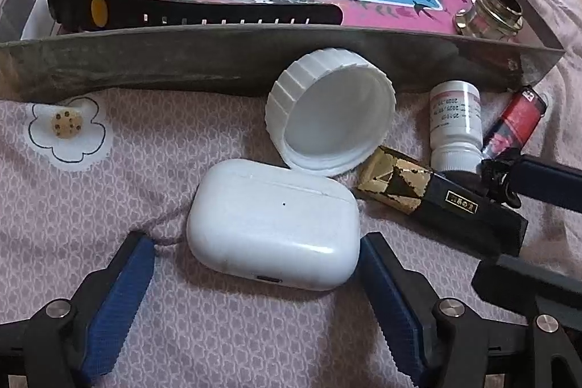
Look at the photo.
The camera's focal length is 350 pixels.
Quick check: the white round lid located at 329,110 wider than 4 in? no
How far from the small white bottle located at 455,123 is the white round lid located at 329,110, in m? My estimate is 0.066 m.
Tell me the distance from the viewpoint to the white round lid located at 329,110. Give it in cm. I'd estimate 12.4 cm.
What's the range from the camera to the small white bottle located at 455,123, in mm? About 141 mm from the camera.
